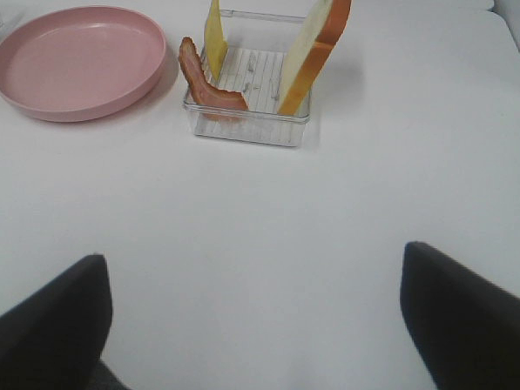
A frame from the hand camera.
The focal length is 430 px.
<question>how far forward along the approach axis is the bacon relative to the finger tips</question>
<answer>36.2 centimetres</answer>
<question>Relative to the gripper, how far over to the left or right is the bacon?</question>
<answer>Left 3.9 centimetres</answer>
